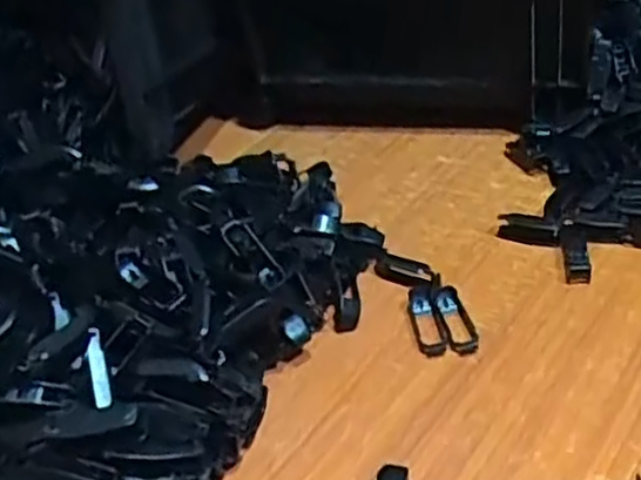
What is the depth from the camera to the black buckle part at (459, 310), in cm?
51.8
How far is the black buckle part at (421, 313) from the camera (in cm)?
52.1
